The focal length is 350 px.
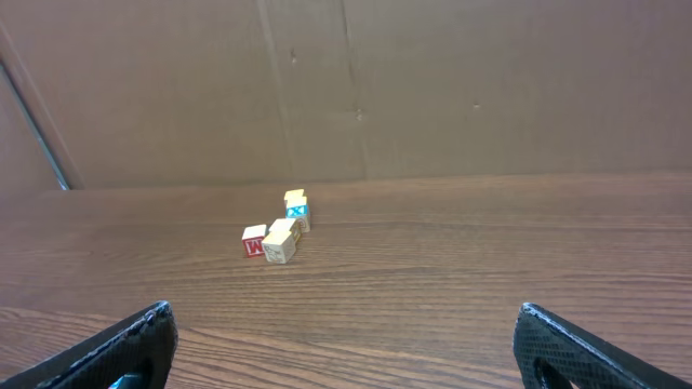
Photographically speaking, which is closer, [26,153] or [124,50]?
[124,50]

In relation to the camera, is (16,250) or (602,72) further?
(16,250)

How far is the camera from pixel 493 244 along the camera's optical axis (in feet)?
1.362

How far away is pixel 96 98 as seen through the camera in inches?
30.27

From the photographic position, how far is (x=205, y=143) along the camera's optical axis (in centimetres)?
73.0

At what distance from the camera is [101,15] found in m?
0.669

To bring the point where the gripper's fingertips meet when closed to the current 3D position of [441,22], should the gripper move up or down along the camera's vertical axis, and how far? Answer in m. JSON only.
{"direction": "up", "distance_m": 0.282}

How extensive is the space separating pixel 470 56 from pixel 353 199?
0.921 ft

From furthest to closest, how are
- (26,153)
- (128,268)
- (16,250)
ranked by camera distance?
(26,153), (16,250), (128,268)

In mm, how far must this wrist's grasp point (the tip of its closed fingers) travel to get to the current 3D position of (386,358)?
233

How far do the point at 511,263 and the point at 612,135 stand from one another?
0.953ft

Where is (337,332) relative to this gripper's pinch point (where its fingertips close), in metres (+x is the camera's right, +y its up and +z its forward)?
(-0.005, -0.098, 0.239)

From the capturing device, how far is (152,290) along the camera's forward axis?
44.1 cm

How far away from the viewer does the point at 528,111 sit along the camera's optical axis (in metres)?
0.523

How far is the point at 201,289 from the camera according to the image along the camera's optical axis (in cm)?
42.8

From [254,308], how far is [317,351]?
0.327 feet

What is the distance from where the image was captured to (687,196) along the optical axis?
1.446ft

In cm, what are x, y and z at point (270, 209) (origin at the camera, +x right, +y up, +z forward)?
(-12.4, -2.8, 60.5)

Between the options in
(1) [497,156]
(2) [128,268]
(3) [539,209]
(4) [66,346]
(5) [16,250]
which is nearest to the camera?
(4) [66,346]

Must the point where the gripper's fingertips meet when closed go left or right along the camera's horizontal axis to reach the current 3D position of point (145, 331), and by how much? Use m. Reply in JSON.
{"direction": "left", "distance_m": 0.046}

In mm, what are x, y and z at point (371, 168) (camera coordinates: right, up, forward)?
(52, 45, 640)

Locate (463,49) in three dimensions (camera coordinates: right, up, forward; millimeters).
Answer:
(176, 210, 511)

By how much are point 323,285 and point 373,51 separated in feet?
1.205

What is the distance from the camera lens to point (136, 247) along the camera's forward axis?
55.1 cm

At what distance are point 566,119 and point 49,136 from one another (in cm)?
112.6

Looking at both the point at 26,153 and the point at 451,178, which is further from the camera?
the point at 26,153

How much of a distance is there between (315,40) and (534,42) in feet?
1.066
